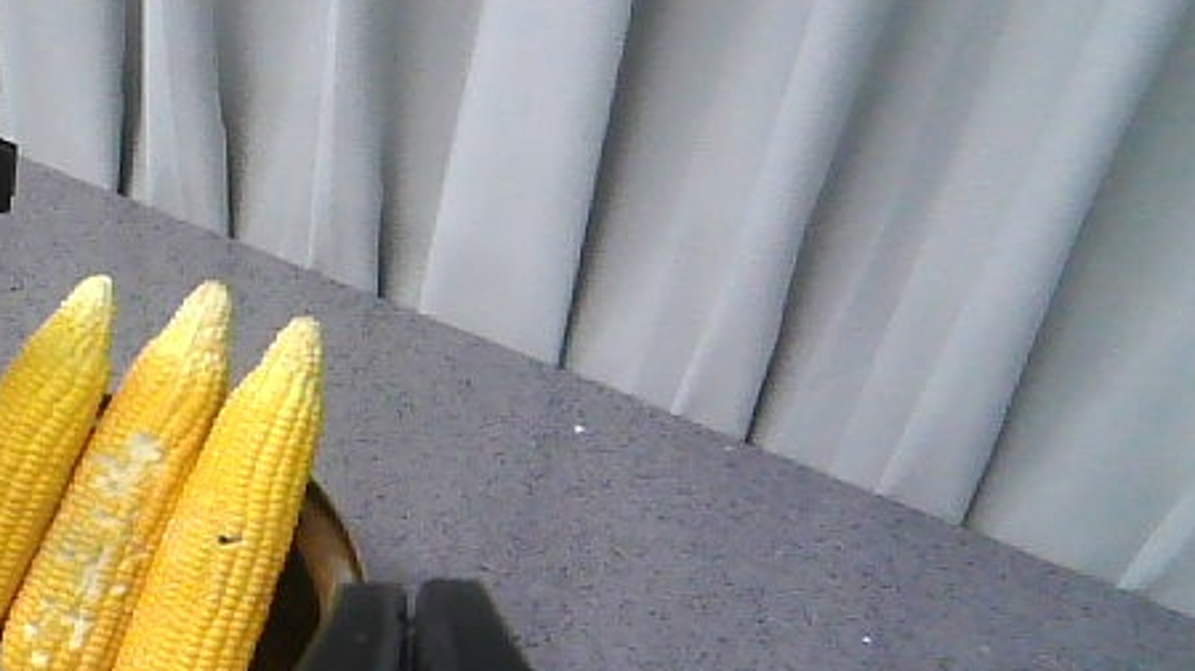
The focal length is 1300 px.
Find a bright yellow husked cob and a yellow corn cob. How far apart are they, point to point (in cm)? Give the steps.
Bright yellow husked cob: at (198, 616), depth ≈ 49.8 cm
Yellow corn cob: at (81, 584), depth ≈ 51.6 cm
Difference in the image plane ≈ 5.0 cm
Depth difference = 51.6 - 49.8 = 1.8 cm
Distance = sqrt(difference in the image plane^2 + depth difference^2) = sqrt(5.0^2 + 1.8^2) = 5.3 cm
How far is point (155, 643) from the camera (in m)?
0.501
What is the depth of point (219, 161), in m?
0.876
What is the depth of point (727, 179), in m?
0.724
